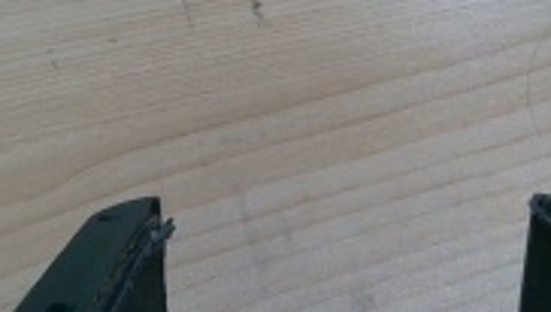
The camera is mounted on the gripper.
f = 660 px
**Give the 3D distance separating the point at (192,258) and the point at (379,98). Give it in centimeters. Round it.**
7

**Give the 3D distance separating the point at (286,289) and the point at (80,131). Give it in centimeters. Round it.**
7

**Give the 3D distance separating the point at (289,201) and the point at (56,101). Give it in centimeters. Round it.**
7

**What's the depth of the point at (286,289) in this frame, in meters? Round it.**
0.15

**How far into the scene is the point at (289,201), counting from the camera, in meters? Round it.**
0.16

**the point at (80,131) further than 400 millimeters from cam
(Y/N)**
N.

